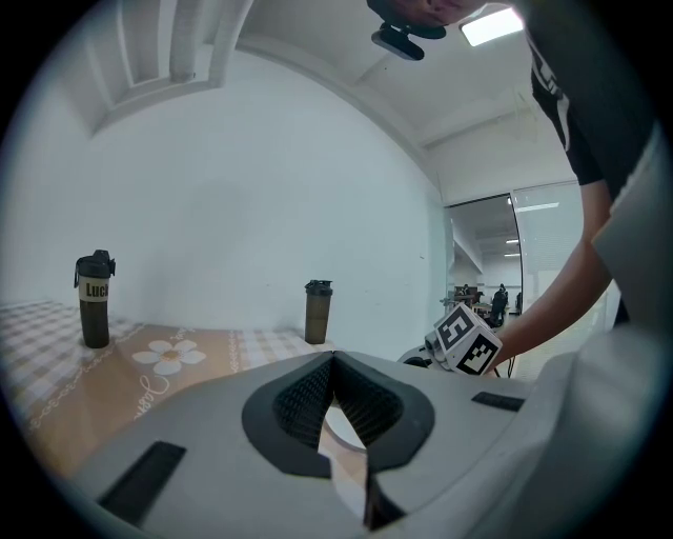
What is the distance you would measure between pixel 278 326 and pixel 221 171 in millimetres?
681

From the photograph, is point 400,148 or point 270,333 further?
point 400,148

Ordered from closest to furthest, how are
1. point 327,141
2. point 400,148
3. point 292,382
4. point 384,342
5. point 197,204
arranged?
point 292,382, point 197,204, point 327,141, point 384,342, point 400,148

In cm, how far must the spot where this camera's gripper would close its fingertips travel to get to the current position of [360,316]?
83.4

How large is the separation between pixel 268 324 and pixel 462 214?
3.785 metres

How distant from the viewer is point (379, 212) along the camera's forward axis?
3.450 feet

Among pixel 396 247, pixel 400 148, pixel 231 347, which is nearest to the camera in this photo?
pixel 231 347

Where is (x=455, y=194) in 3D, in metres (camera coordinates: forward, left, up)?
(2.047, -1.878, 1.205)

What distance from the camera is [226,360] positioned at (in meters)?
0.303

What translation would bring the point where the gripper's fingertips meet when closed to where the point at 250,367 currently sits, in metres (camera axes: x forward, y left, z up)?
(0.192, 0.208, -0.173)

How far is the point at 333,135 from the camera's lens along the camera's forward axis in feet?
2.742

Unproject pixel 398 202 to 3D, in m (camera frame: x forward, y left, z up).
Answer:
(1.224, -0.502, 0.562)

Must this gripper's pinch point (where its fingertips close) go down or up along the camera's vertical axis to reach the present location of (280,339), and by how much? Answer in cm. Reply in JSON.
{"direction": "down", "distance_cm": 19.0}

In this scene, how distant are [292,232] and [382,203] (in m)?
0.732

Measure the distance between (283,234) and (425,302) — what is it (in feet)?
4.843

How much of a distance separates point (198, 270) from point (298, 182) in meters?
0.568

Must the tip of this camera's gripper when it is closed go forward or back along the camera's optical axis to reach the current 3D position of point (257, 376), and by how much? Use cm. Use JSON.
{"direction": "back", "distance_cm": 4.3}

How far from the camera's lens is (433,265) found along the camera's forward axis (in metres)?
1.647

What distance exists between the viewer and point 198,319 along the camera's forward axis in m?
0.437

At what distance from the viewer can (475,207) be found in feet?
7.700

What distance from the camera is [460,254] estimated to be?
3.418 m

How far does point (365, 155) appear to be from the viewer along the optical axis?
100.5 centimetres

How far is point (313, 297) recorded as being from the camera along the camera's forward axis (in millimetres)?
519

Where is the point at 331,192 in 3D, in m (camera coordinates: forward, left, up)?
(0.809, 0.035, 0.422)

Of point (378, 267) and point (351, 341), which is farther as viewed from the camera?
point (378, 267)

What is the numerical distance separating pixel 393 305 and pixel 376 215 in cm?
66.3

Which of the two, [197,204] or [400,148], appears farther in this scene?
[400,148]
